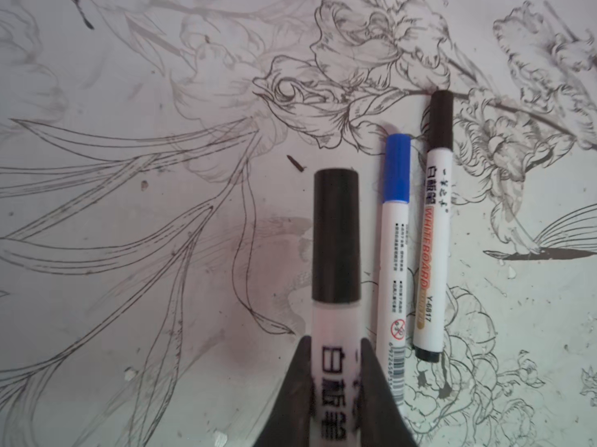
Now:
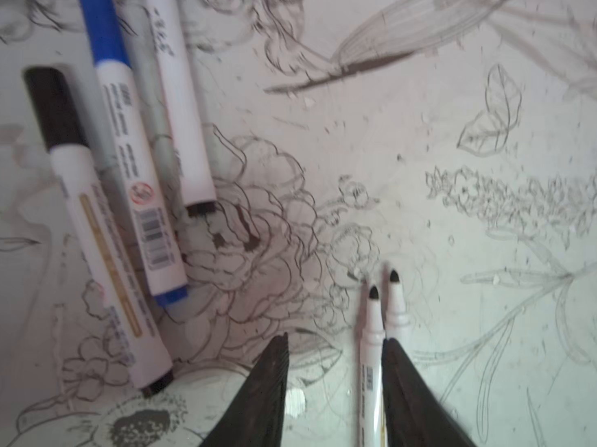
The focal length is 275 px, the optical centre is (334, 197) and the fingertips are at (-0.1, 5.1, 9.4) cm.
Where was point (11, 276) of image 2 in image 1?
[266, 358]
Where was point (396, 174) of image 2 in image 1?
[561, 362]
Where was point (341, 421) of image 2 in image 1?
out of view
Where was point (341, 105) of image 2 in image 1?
[533, 283]
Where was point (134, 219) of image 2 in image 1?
[386, 350]
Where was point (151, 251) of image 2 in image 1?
[395, 387]
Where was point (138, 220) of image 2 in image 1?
[391, 354]
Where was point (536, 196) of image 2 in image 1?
out of view
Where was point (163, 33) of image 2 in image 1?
[445, 191]
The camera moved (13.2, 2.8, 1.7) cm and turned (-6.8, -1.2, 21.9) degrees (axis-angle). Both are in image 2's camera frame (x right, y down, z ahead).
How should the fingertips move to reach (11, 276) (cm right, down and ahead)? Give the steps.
Same point in image 1: (266, 358)
Lens distortion: small
Corrected for the turn = (266, 358) rotated by (6.8, 1.2, -21.9) degrees = (331, 329)
Parallax in x = 331 - 11 = 320 px
Pixels from centre = 331 - 334 = -3 px
Depth = (focal length · move right - pixels from centre · move ahead) / parallax = (275 · 13.2 - (-3) · 1.7) / 320 = (3630 - (-5.1)) / 320 = 3635.1 / 320 = 11.4 cm
Right of the camera ≈ -13.4 cm
Down from the camera ≈ 3.1 cm
Offset = (right, down, depth) - fingertips = (-13.4, 3.1, 11.4) - (-0.1, 5.1, 9.4) = (-13.3, -2.0, 2.0) cm
If I closed now, would that point be between the fingertips? no
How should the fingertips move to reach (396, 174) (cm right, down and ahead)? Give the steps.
Same point in image 1: (561, 362)
Lens distortion: small
Corrected for the turn = (561, 362) rotated by (6.8, 1.2, -21.9) degrees = (599, 231)
Parallax in x = 599 - 396 = 203 px
Pixels from centre = 599 - 334 = 265 px
Depth = (focal length · move right - pixels from centre · move ahead) / parallax = (275 · 13.2 - 265 · 1.7) / 203 = (3630 - 450.5) / 203 = 3179.5 / 203 = 15.7 cm
Right of the camera = (x - centre x) · depth / focal length = (396 - 334) · 15.7 / 275 = 3.5 cm
Down from the camera = (y - centre y) · depth / focal length = (174 - 197) · 15.7 / 275 = -1.3 cm
Offset = (right, down, depth) - fingertips = (3.5, -1.3, 15.7) - (-0.1, 5.1, 9.4) = (3.6, -6.4, 6.3) cm
If I closed now, would that point be between the fingertips? no
